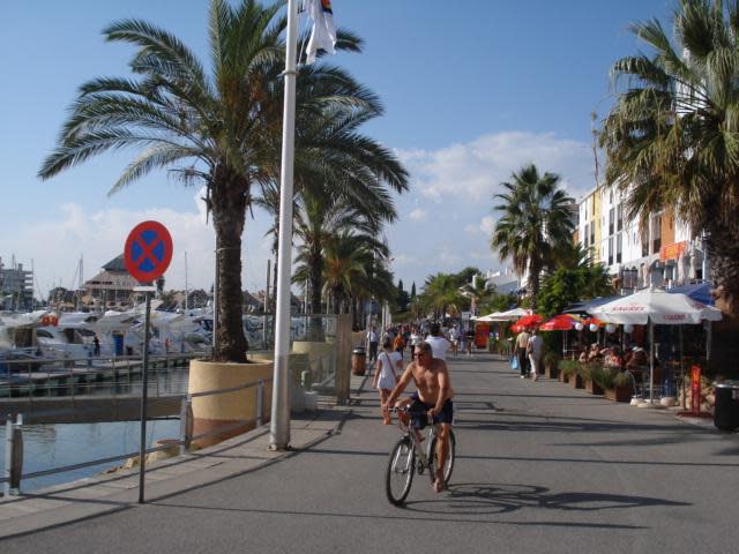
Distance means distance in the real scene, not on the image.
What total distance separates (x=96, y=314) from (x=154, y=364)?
18.8 metres

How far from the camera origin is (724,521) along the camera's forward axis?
7.25 m

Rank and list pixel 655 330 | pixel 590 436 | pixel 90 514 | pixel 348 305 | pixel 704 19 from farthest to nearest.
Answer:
pixel 348 305 > pixel 655 330 > pixel 704 19 > pixel 590 436 > pixel 90 514

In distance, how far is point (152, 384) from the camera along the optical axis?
30.3 metres

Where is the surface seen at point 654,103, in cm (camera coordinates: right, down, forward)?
(593, -362, 1623)

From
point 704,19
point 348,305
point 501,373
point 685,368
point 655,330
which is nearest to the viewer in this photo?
point 704,19

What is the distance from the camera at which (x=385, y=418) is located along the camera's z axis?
8133 mm

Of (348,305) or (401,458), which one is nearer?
(401,458)

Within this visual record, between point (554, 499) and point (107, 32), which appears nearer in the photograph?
point (554, 499)

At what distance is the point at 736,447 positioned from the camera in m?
11.8

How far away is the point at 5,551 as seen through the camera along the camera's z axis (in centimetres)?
597

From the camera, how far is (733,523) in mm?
7164

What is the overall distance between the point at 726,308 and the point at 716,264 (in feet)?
3.08

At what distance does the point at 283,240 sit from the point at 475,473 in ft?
13.9

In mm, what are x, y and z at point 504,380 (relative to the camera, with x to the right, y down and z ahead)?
(4628, 3555, 26812)

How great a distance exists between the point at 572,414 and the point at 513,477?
764 centimetres

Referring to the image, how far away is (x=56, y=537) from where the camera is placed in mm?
6402

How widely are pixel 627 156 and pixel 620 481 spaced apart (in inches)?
370

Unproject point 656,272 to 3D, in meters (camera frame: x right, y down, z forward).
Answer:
(7.67, -0.11, 20.83)

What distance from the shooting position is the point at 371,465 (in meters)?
10.0

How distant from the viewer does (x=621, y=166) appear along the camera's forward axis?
54.8 ft

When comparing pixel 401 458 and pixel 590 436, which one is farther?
pixel 590 436

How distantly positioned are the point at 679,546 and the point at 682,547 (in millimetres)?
38
